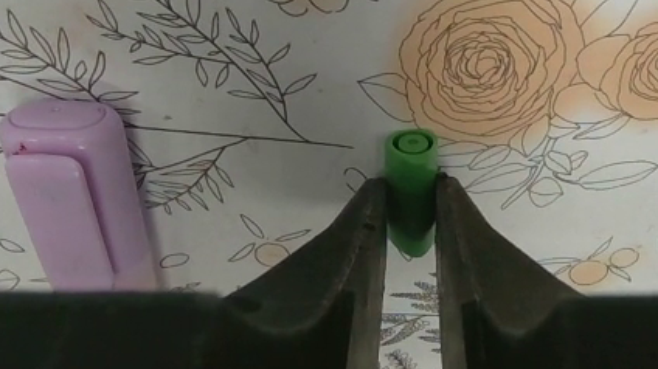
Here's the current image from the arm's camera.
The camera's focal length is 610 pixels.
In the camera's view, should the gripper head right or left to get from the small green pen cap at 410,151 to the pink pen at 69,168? left
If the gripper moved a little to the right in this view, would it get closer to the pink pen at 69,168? no
